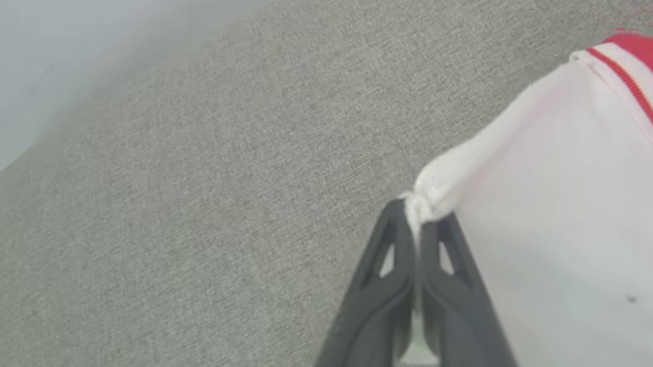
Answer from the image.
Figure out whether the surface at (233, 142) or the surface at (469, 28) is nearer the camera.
the surface at (469, 28)
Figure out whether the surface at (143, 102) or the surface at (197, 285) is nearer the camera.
the surface at (197, 285)
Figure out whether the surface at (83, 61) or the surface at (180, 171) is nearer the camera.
the surface at (180, 171)
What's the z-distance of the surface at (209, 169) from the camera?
~0.265 meters
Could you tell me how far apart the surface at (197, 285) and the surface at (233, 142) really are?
~0.074 meters
